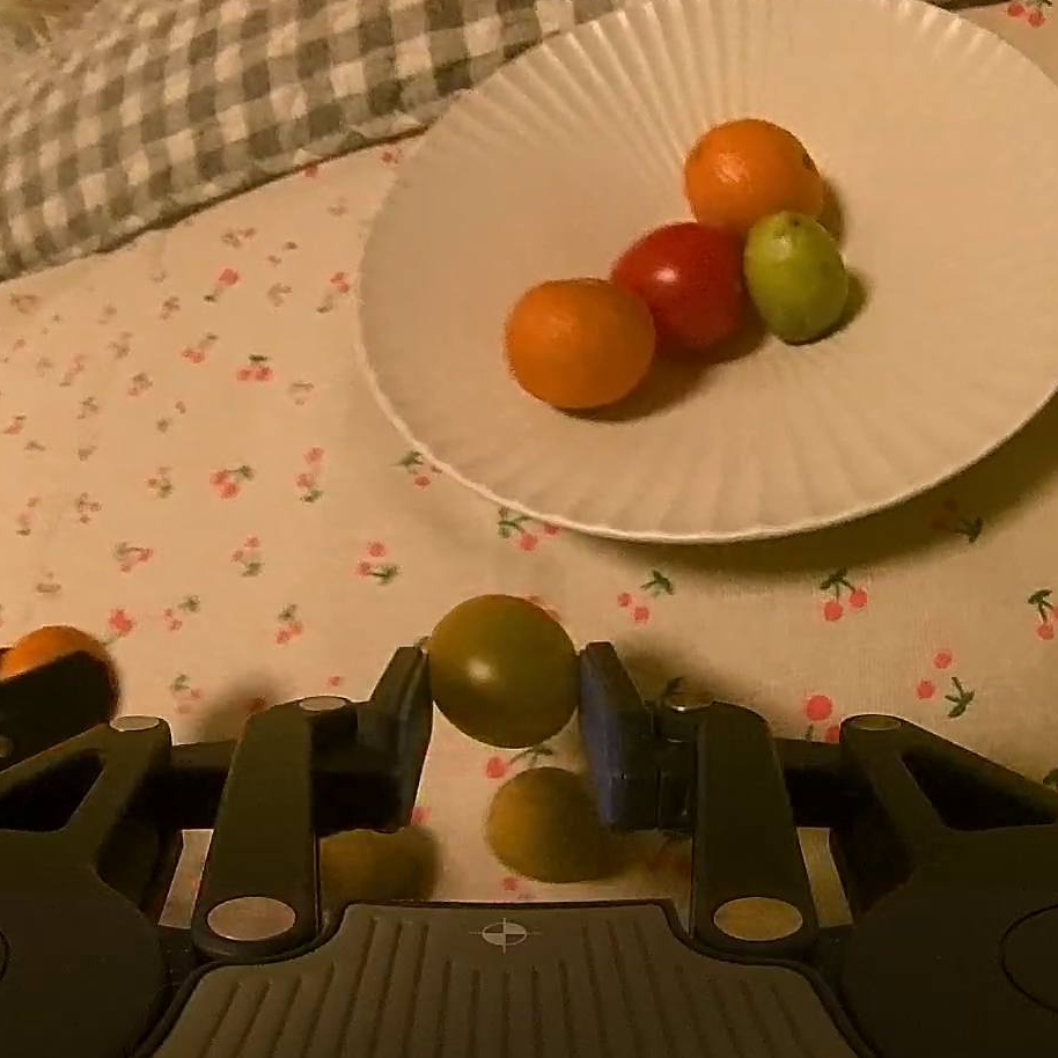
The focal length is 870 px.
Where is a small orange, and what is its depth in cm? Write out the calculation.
Position in the image: (579, 340)
Edge pixels: (505, 344), (654, 344)
Size in the image = 654 - 505 = 149 px
Actual size: about 3.6 cm
Depth = focal length * actual size / size in the image = 870 * 3.6 / 149 = 21.0 cm
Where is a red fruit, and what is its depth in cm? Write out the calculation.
Position in the image: (689, 266)
Edge pixels: (654, 232), (732, 332)
Size in the image = sqrt((732 - 654)^2 + (332 - 232)^2) = 127 px
Actual size: about 3.4 cm
Depth = focal length * actual size / size in the image = 870 * 3.4 / 127 = 23.3 cm
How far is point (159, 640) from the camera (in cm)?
26.4
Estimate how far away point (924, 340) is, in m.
0.198
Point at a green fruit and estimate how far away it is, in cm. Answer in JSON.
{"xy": [792, 256], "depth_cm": 20.5}
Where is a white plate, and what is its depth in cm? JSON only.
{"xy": [965, 173], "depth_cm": 21.4}
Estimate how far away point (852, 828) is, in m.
0.079
